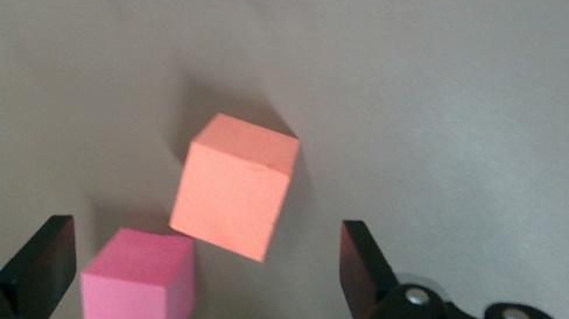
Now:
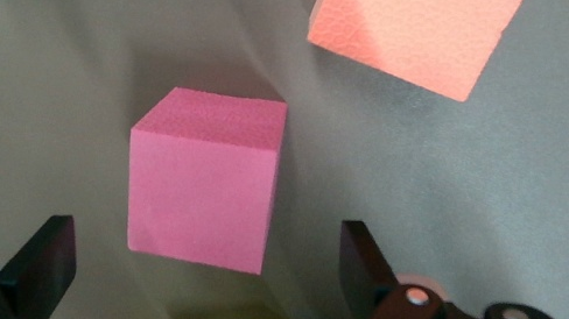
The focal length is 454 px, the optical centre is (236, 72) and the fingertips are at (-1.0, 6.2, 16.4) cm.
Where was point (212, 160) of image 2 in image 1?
[129, 292]
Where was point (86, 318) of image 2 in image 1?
out of view
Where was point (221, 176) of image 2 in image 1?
[135, 302]
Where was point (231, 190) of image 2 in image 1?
[142, 310]
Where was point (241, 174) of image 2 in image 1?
[146, 301]
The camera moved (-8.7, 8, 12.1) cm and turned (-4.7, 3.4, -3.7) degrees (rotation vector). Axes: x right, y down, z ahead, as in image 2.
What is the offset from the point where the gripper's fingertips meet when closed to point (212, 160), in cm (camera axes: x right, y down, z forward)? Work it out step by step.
Same point in image 1: (129, 292)
Lens distortion: small
Without the rotation = (129, 292) rotated by (4.7, -3.4, 3.7) degrees = (92, 243)
Shift in x = 92 - 212 = -120 px
Pixels from centre = 92 - 236 = -144 px
Depth = (focal length * move right - pixels from centre * move ahead) / shift = (454 * (-8.7) - (-144) * 12.1) / (-120) = (-3949.8 - (-1742.4)) / (-120) = -2207.4 / (-120) = 18.4 cm
Right of the camera = (x - centre x) * depth / focal length = (212 - 236) * 18.4 / 454 = -1.0 cm
Down from the camera = (y - centre y) * depth / focal length = (160 - 72) * 18.4 / 454 = 3.6 cm
Offset = (right, down, depth) - fingertips = (-1.0, 3.6, 18.4) - (-1.0, 6.2, 16.4) = (0.0, -2.6, 2.0) cm
Is that point where the fingertips would close? no
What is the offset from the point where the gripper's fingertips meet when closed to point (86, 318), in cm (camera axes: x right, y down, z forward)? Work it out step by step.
Same point in image 1: out of view, so can't triangulate
Estimated depth ~ 29.4 cm
Right of the camera ~ -9.8 cm
Down from the camera ~ 16.1 cm
Offset = (right, down, depth) - fingertips = (-9.8, 16.1, 29.4) - (-1.0, 6.2, 16.4) = (-8.8, 9.9, 13.0) cm
Is that point where the fingertips would close? no
